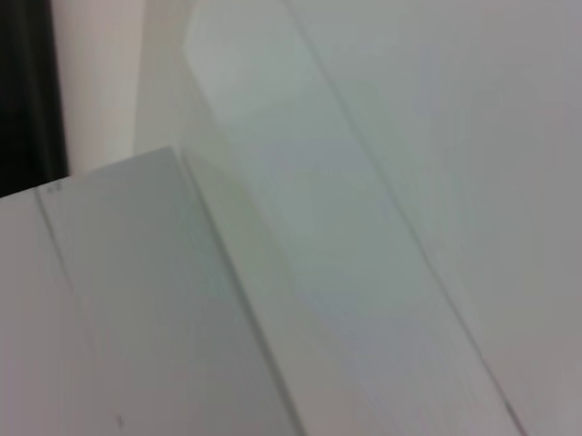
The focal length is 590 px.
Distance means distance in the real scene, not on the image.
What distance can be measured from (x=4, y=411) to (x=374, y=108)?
1132mm

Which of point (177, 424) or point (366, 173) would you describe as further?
point (177, 424)

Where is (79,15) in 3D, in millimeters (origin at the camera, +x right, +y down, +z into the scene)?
(-721, -694, 2062)

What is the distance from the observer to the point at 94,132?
2.483 metres

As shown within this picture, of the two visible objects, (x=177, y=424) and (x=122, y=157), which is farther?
(x=122, y=157)

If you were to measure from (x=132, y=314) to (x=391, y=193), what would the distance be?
91.8 centimetres

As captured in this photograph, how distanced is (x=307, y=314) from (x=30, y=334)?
72.6 cm

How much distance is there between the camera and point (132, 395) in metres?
1.386

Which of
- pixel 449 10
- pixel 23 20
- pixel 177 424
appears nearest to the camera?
pixel 449 10

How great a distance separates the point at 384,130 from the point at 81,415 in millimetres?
1035

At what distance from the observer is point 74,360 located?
55.42 inches

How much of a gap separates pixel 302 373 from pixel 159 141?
0.814 metres

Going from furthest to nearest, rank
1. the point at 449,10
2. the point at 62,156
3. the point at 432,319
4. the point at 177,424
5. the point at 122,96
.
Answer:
the point at 62,156, the point at 122,96, the point at 177,424, the point at 432,319, the point at 449,10

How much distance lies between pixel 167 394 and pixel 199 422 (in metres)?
0.100

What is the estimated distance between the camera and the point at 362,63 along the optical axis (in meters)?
0.711

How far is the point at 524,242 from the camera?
577 millimetres

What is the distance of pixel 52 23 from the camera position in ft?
8.569

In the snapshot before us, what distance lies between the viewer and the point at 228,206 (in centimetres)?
139.7

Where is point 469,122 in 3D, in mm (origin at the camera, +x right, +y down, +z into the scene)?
(178, -95, 590)

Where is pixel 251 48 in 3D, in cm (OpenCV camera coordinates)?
(-6.3, -26.9, 94.5)

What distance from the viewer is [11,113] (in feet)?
12.570

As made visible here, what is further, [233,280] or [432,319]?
[233,280]

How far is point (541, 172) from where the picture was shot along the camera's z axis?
53.5 cm
